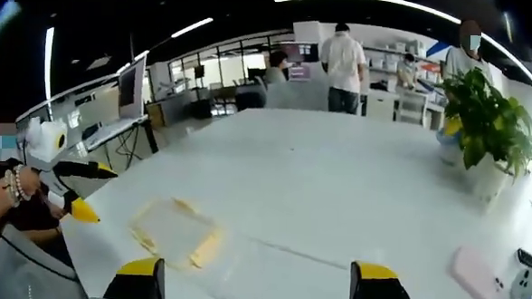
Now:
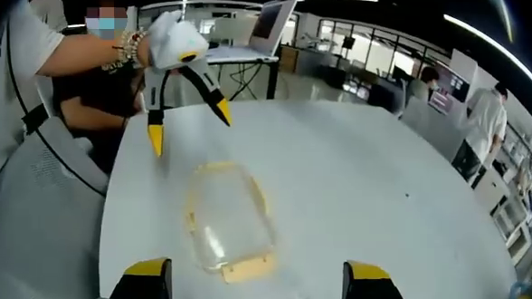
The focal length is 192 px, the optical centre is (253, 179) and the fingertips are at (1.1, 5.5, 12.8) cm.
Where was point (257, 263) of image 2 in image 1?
[211, 241]
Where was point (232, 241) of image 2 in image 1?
[185, 241]
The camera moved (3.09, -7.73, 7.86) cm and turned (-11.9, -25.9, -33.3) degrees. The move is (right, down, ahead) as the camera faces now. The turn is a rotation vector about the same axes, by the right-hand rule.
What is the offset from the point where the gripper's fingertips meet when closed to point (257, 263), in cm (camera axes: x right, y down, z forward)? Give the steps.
Match in image 1: (211, 241)
Lens distortion: too large to triangulate
Depth by eye ≈ 21.8 cm
Right of the camera ≈ 0.4 cm
Down from the camera ≈ 10.3 cm
Offset = (right, down, depth) - fingertips = (0.4, 10.3, 21.8) - (1.1, 5.5, 12.8) = (-0.7, 4.8, 9.0) cm
Between the fingers? no
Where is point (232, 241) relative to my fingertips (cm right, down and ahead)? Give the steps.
Match in image 1: (185, 241)
Lens distortion: small
Without the rotation = (185, 241) rotated by (11.9, 25.9, 33.3) degrees = (261, 179)
Parallax in y = 179 - 241 = -62 px
Pixels from centre = 179 - 179 = 0 px
Depth = (focal length * move down - pixels from centre * move ahead) / parallax = (192 * (-7.73) - 0 * 7.86) / (-62) = (-1484.16 - 0) / (-62) = -1484.16 / (-62) = 23.9 cm
Right of the camera ≈ -2.8 cm
Down from the camera ≈ 8.0 cm
Offset = (right, down, depth) - fingertips = (-2.8, 8.0, 23.9) - (1.1, 5.5, 12.8) = (-3.9, 2.5, 11.1) cm
Between the fingers? no
